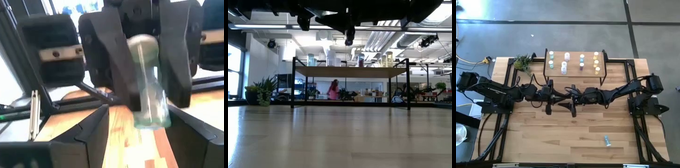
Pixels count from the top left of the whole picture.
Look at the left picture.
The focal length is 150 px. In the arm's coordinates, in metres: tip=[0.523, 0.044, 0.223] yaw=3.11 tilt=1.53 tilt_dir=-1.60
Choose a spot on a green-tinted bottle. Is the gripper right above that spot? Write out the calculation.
Green-tinted bottle: pixel (151, 117)
Going straight down, the gripper lands at: (138, 109)
Error right in the picture ≈ 0.007 m
Error up in the picture ≈ -0.023 m
Picture right, in the arm's axes = (cos(yaw), sin(yaw)) = (cos(3.11), sin(3.11)) = (-1.000, 0.032)
Picture up, in the arm's axes = (-sin(yaw), cos(yaw)) = (-0.032, -1.000)
Move = error right * picture right + error up * picture up = 0.007 * (-1.000, 0.032) + (-0.023) * (-0.032, -1.000) = (-0.006, 0.023) m
Target = tip + move = (0.523, 0.044) + (-0.006, 0.023) = (0.517, 0.067) m
Length of the move = sqrt((-0.006)^2 + 0.023^2) = 0.024 m
Lined up (within 0.02 m)? 0.024 >= 0.02, so no
